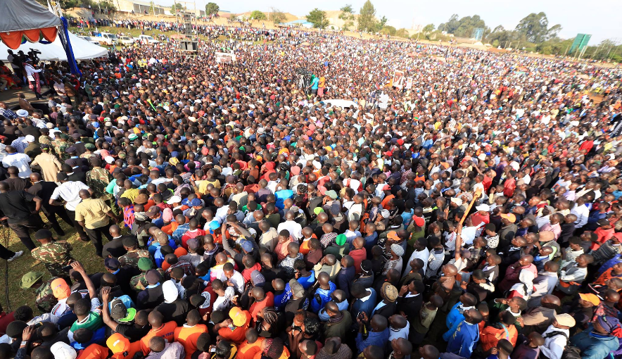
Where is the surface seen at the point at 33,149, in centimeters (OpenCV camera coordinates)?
(-704, -76, 675)

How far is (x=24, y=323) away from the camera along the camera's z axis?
2.71 m

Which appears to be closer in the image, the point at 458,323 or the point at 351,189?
the point at 458,323

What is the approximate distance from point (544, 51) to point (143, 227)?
221ft

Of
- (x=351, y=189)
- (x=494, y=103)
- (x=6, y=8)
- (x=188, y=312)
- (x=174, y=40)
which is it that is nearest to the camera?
(x=188, y=312)

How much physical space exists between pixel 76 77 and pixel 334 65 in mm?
21542

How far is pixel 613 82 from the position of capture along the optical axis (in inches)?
896

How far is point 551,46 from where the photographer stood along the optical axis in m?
48.4

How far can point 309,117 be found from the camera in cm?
1039

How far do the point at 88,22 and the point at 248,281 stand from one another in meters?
49.7

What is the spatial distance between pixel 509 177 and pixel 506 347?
5.07 metres

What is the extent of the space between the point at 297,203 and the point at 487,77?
86.0 feet

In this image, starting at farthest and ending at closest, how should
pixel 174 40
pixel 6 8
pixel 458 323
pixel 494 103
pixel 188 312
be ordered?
1. pixel 174 40
2. pixel 494 103
3. pixel 6 8
4. pixel 458 323
5. pixel 188 312

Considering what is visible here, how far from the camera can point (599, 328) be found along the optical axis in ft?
9.46

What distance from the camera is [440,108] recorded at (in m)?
12.5

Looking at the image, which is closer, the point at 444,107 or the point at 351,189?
the point at 351,189

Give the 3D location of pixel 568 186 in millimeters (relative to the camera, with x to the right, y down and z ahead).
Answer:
(5935, 154, 6133)

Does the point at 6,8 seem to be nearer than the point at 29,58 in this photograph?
Yes

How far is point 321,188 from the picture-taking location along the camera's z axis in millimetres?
5441

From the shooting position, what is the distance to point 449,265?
3438 mm

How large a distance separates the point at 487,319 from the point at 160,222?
5.00 m

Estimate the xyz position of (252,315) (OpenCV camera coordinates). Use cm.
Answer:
(-68, 158, 311)

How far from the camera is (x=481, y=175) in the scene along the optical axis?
19.6 ft
